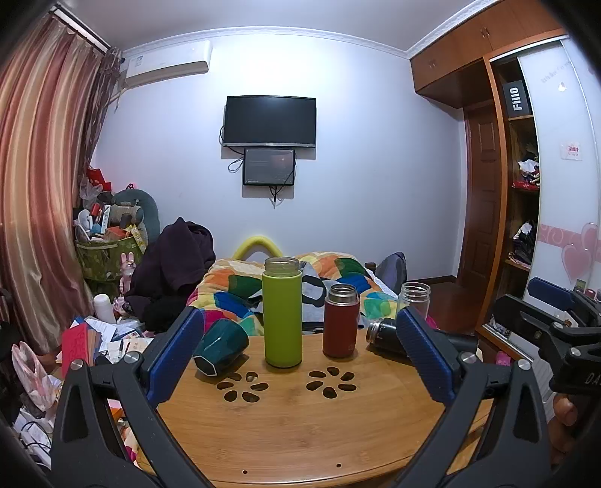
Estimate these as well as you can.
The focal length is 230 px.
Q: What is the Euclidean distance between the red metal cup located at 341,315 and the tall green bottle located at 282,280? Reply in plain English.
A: The 3D distance between the red metal cup located at 341,315 and the tall green bottle located at 282,280 comes to 11.9 centimeters.
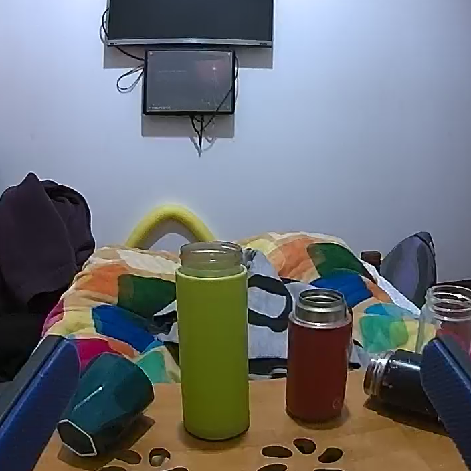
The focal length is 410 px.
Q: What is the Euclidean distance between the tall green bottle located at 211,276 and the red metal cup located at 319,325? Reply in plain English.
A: The 3D distance between the tall green bottle located at 211,276 and the red metal cup located at 319,325 comes to 11.1 centimeters.
